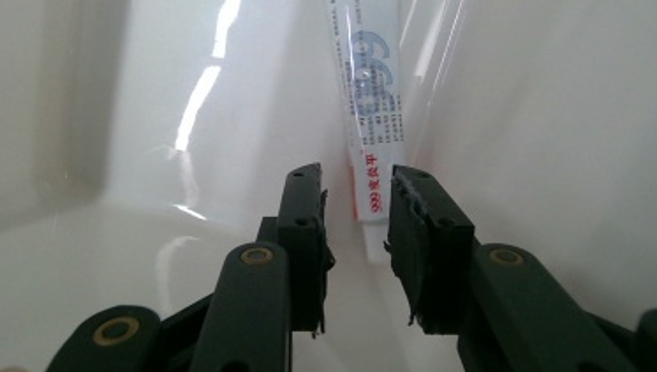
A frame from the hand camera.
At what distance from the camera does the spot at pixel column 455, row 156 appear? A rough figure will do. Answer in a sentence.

The spot at pixel column 455, row 156 is at a depth of 170 mm.

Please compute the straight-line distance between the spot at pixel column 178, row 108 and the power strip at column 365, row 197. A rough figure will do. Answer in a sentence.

I can't find the power strip in this picture.

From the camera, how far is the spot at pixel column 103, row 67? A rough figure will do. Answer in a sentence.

The distance from the camera to the spot at pixel column 103, row 67 is 156 mm.

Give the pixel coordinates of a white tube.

column 370, row 113

